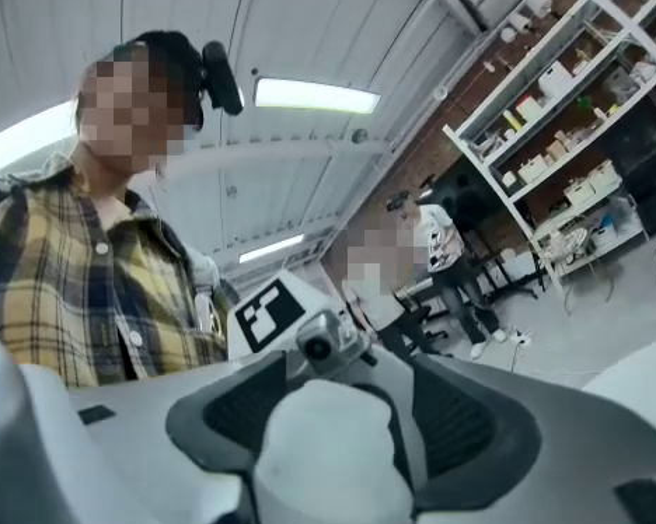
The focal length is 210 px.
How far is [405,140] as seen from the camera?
2691 mm

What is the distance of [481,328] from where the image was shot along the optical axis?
6.221ft

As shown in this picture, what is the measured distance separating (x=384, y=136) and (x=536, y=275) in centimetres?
295.0

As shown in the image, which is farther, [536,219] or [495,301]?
[495,301]

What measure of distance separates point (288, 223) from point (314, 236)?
106.3cm

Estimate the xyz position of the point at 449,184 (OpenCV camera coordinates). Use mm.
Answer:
(1407, -905, 2142)

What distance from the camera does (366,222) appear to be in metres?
4.063

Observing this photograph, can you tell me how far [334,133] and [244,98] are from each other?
4.197ft

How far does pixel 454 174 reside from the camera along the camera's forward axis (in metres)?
2.037

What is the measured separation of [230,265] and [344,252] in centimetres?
252.8

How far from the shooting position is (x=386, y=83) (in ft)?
6.447

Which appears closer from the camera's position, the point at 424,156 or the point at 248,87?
the point at 248,87

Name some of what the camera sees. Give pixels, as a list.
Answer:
- white lid [330, 457]

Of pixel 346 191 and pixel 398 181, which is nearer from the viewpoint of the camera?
pixel 398 181

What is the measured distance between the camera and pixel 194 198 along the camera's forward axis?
2.186m

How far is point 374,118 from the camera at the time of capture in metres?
2.481

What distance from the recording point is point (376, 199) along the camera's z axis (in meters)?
3.669

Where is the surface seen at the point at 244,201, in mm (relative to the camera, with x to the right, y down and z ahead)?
(-1142, -816, 2740)
